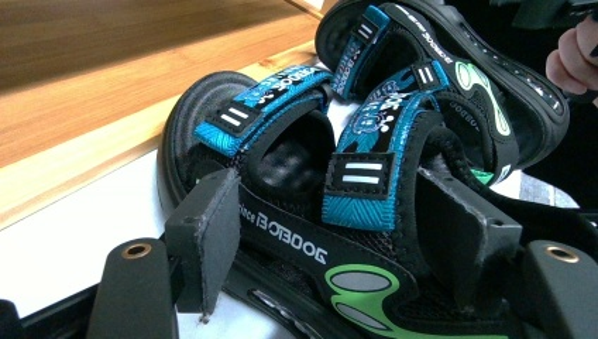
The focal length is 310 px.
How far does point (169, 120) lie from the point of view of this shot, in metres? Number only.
0.140

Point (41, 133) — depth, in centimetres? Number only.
14.1

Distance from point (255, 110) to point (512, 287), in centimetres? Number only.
9.3

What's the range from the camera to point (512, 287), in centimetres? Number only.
6.7

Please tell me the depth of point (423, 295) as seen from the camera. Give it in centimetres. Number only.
8.3

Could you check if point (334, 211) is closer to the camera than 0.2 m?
yes

